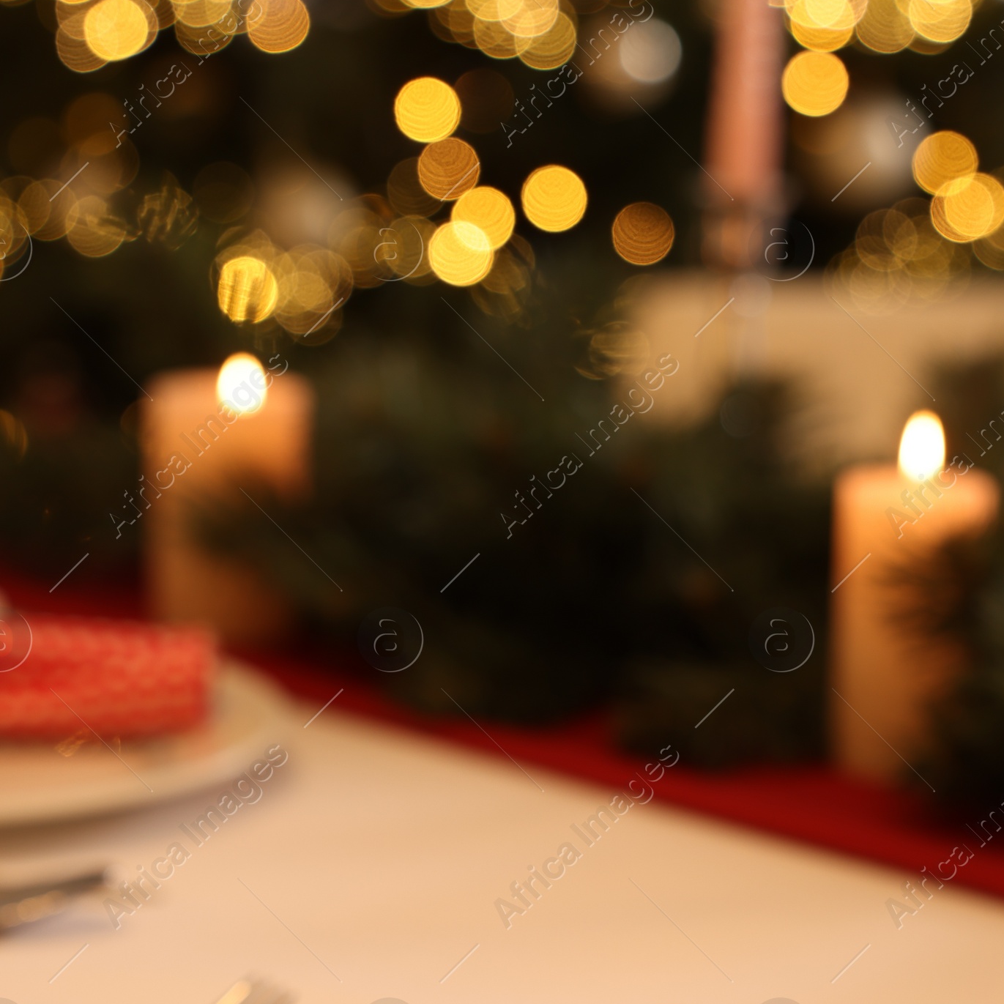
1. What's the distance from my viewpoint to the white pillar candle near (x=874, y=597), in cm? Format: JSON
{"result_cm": 89.1}
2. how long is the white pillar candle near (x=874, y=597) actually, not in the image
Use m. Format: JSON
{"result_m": 0.131}
